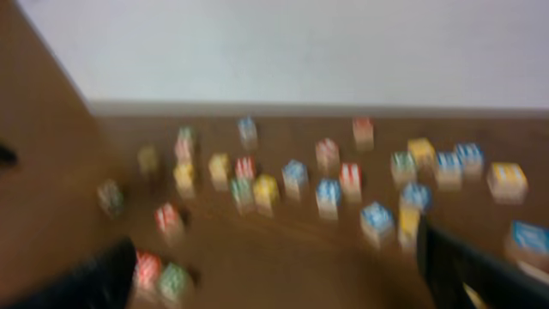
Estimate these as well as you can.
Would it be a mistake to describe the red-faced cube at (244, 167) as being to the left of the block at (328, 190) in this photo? no
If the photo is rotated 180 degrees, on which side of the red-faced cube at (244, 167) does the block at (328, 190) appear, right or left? left
